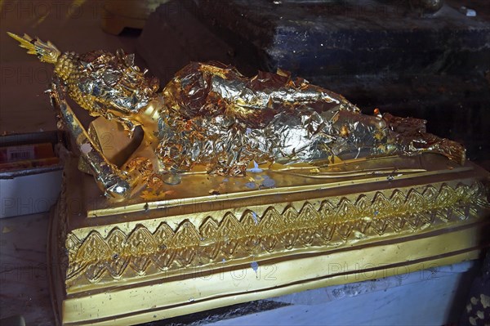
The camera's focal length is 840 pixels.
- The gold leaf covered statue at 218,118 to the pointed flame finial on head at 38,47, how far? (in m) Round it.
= 0.21
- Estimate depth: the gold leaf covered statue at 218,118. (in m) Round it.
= 0.93
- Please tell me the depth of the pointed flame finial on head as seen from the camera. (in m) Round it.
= 0.84
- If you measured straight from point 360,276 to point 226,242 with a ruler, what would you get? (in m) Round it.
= 0.17
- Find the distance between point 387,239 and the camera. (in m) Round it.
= 0.97
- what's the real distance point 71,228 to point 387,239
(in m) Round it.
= 0.37
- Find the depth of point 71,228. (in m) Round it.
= 0.85
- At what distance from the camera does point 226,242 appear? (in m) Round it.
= 0.91
